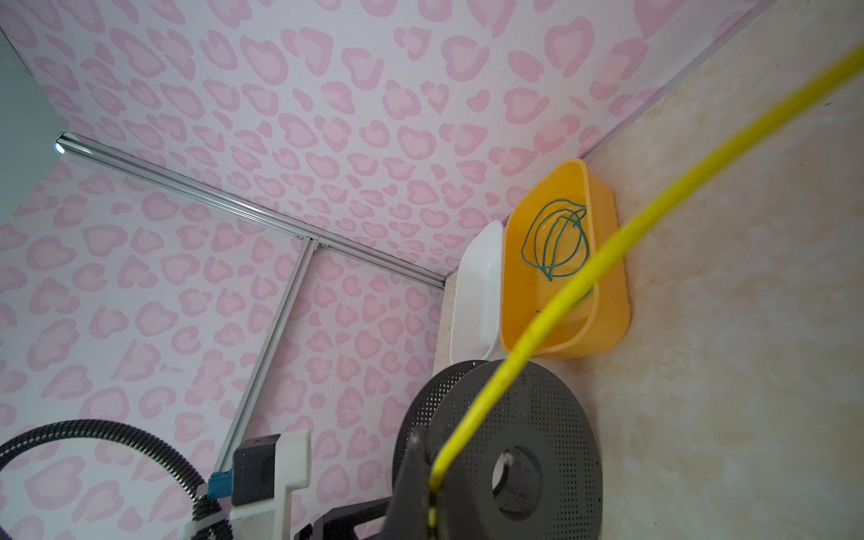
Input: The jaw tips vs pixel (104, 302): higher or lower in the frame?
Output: In the frame, the jaw tips appear lower than pixel (104, 302).
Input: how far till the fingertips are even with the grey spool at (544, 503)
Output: 9.2cm in the pointing direction.
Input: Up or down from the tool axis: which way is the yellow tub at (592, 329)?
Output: You'd move down.
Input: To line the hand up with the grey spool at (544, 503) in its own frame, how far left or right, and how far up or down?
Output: It's 10.5cm right and 20.8cm down.
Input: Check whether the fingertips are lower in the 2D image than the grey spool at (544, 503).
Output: No.
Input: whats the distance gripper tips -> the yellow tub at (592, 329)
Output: My estimate: 25.9cm.
